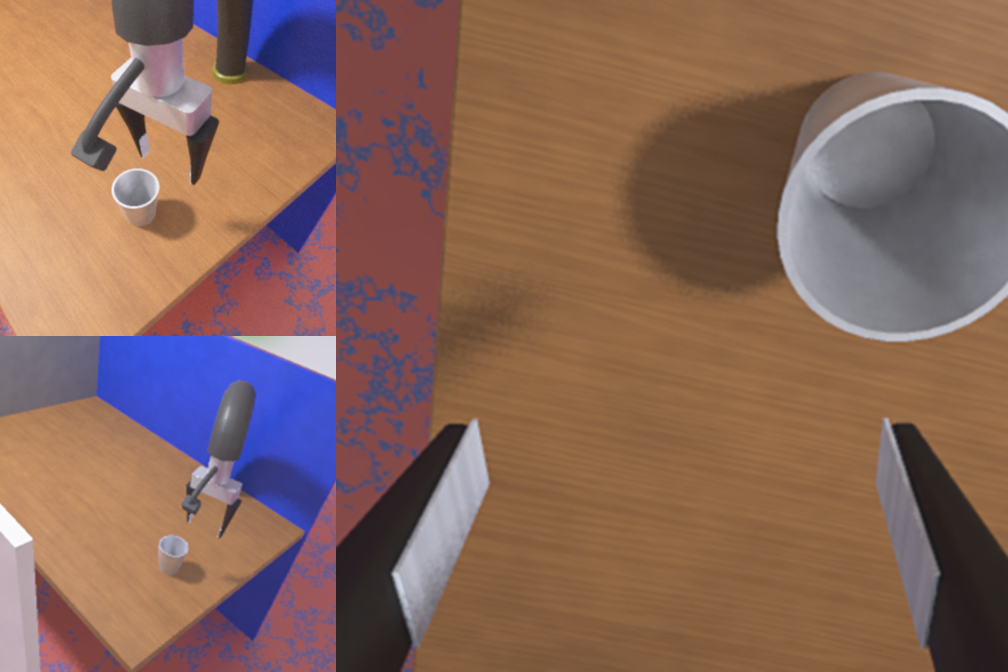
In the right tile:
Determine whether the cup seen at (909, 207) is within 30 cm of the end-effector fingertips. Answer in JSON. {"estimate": true}
